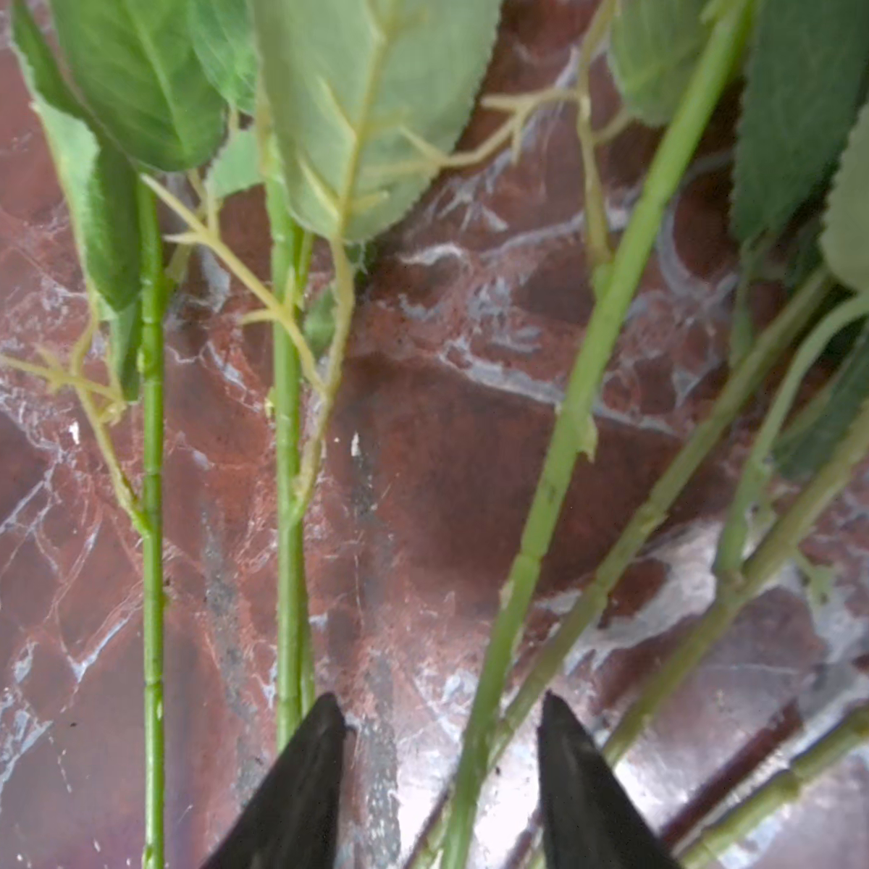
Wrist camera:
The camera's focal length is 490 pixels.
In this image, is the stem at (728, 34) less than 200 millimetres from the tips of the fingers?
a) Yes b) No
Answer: a
